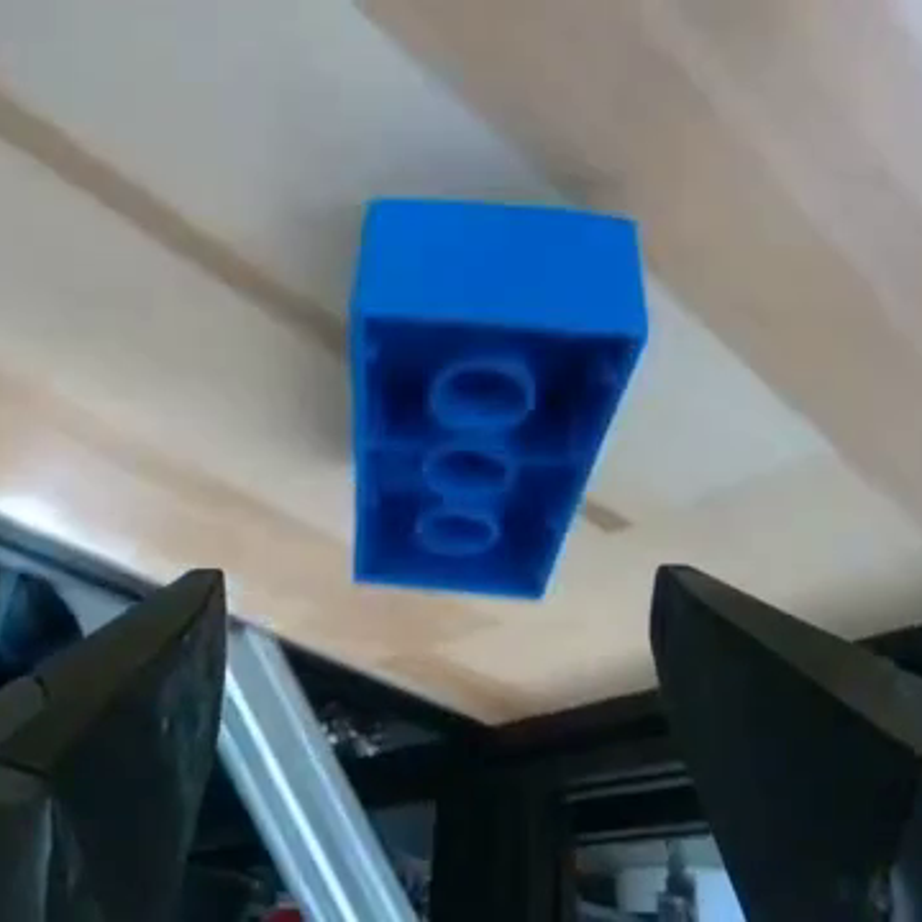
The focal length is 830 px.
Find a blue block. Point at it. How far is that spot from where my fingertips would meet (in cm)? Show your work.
Where the fingertips would meet: at (431, 607), depth ≈ 10.9 cm
Blue block: at (498, 293), depth ≈ 9.6 cm
Forward = object depth − fingertip depth = 9.6 − 10.9 = -1.3 cm
Right of the fingertips ≈ 0.7 cm
Down from the fingertips ≈ -3.9 cm
Total distance = √(forward² + right² + down²) = √((-1.3)² + 0.7² + (-3.9)²) = 4.2 cm
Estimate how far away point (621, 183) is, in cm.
10.1
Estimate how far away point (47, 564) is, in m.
0.20
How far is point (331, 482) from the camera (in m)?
0.16
